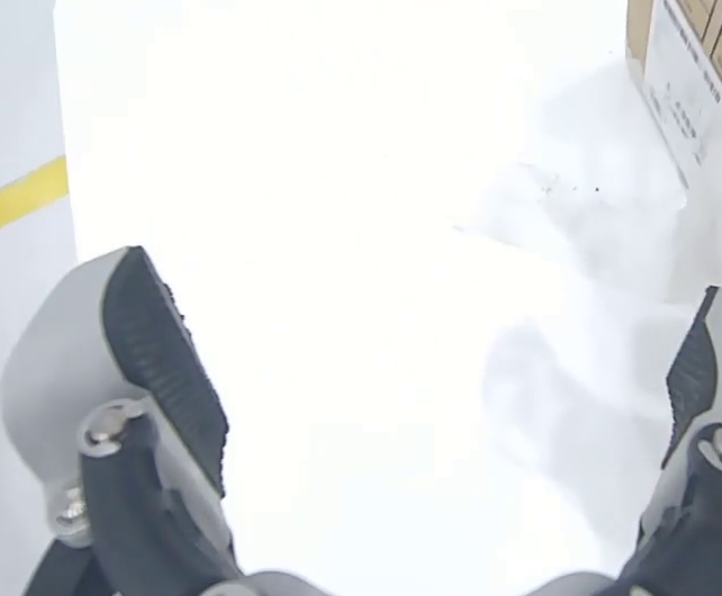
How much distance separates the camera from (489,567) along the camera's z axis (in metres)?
0.27

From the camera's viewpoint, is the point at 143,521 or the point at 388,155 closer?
the point at 143,521

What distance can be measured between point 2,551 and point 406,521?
1.33 meters

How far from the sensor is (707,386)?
0.09 metres

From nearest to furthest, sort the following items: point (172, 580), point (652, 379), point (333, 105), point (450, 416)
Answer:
point (172, 580) < point (652, 379) < point (450, 416) < point (333, 105)

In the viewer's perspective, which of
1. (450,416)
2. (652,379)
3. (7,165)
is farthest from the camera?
(7,165)

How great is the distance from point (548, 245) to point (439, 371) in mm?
90

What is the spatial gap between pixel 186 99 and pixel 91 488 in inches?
13.77

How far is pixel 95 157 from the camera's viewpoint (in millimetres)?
409

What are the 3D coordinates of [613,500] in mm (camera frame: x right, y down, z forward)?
(122, 99, 252)

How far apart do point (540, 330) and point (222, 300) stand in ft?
0.65

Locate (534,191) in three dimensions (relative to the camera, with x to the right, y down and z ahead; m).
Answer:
(0.093, -0.057, 0.278)

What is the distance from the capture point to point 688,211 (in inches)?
9.57

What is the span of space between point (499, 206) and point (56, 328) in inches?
9.21

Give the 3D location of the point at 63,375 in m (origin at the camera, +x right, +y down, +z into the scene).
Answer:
(-0.048, 0.012, 0.094)

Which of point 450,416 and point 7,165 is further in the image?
point 7,165

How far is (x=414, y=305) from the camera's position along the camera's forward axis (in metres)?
0.30

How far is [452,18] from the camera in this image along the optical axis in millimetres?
305

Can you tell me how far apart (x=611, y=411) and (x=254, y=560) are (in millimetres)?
221

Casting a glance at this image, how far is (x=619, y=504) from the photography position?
0.25m

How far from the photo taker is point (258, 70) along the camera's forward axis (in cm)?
35.8

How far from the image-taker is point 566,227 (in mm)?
270
